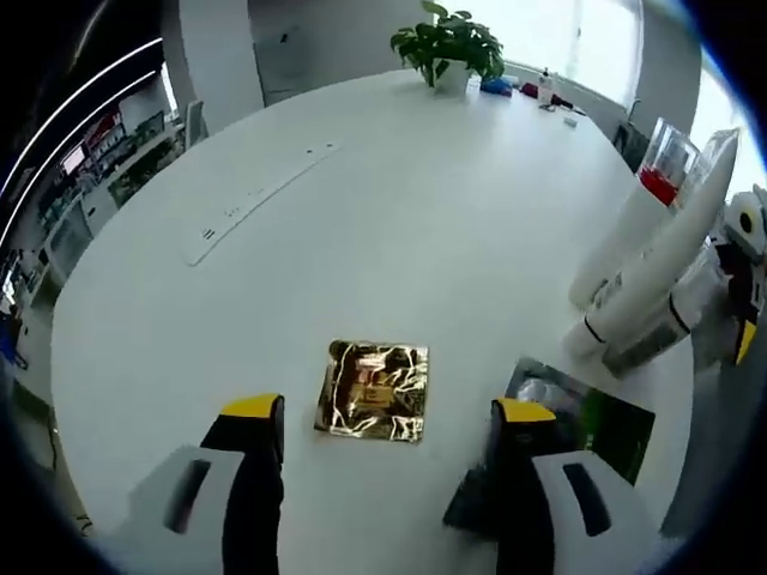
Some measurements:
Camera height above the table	16 cm
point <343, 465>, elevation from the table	0 cm
